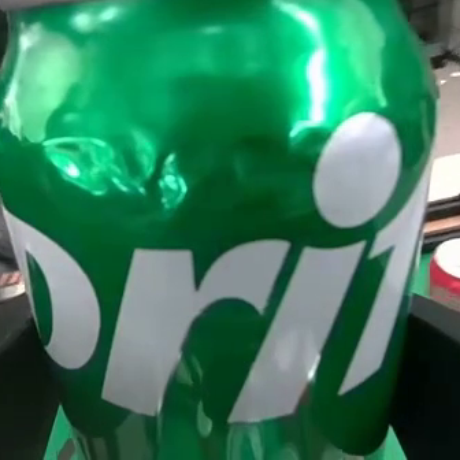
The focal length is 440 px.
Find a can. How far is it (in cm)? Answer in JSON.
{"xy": [208, 214], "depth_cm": 5.2}
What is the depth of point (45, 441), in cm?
8.3
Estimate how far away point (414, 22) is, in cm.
250.7
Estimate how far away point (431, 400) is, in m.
0.075
